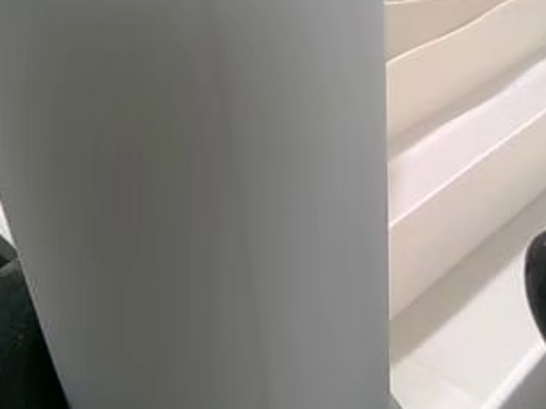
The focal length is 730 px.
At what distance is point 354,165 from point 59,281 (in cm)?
2.8

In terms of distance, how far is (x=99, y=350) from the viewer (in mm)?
65

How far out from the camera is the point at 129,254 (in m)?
0.060

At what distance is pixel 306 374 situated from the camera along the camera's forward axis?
69 millimetres

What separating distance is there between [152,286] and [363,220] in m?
0.020

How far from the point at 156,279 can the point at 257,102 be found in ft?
0.057

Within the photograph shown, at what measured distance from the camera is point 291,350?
6.7 centimetres

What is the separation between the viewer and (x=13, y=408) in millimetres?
65

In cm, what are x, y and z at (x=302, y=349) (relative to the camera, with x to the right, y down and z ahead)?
(0.3, 1.3, 6.7)

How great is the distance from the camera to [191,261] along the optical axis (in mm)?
60

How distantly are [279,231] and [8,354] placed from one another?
2.7 centimetres

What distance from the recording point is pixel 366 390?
0.245 feet

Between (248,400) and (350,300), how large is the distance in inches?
0.53

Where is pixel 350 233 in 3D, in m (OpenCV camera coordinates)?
(0.007, 0.003, 0.066)

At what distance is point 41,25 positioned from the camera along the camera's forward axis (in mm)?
54

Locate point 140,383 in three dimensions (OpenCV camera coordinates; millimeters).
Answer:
(-12, 16, 66)

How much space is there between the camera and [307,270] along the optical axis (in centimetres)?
6.4
